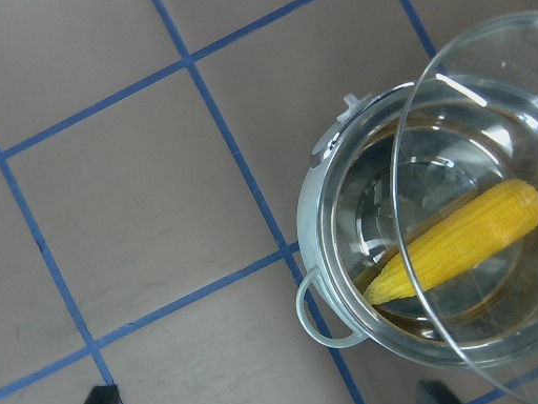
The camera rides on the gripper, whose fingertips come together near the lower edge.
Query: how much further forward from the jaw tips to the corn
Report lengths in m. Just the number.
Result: 0.279
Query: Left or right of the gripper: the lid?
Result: right
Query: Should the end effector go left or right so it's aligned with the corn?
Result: right
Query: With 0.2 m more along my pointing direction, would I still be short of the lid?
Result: yes
